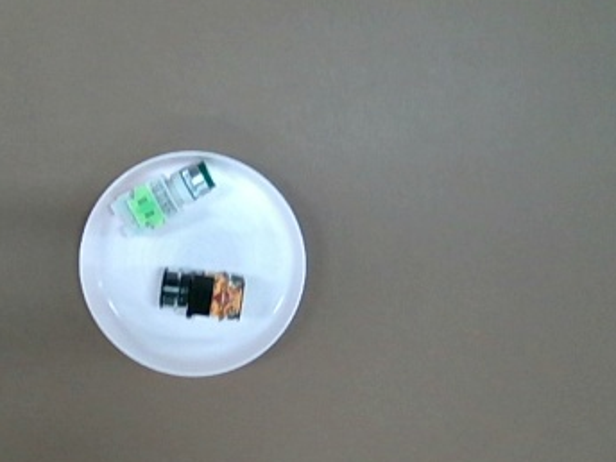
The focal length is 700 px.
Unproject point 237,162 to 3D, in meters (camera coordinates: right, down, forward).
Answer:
(-0.057, -0.054, 0.553)

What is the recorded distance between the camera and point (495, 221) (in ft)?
1.946

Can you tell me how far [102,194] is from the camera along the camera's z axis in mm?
544

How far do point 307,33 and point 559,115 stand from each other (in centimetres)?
21.5

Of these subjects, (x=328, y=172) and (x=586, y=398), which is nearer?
(x=328, y=172)

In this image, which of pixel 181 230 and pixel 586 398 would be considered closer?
pixel 181 230

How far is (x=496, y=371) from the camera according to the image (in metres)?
0.607

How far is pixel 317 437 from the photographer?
1.969ft

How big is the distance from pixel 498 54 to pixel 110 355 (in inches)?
15.95

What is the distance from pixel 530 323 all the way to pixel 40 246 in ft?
1.375

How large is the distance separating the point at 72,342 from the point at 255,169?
21.5cm

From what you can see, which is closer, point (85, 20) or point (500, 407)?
point (85, 20)

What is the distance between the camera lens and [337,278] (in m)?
0.587

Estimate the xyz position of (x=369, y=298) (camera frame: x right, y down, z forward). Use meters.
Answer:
(0.050, 0.057, 0.591)

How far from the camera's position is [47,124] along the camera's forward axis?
1.814ft

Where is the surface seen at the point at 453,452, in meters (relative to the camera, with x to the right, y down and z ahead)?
(0.126, 0.193, 0.611)

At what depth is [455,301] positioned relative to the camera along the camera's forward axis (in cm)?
59.8

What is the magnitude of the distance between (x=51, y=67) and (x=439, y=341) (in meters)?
0.395

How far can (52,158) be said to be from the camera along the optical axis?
556mm

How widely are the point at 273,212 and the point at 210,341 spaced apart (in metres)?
0.122

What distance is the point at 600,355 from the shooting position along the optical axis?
0.613 metres
